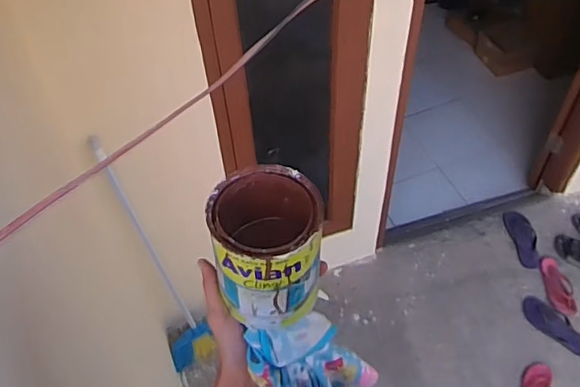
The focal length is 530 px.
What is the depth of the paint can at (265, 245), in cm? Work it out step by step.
Endpoints: (265, 164), (265, 327)
Real size ≈ 15.5 cm
Size in the image = 327 - 164 = 163 px
Depth = focal length · real size / size in the image = 530 · 15.5 / 163 = 50.4 cm
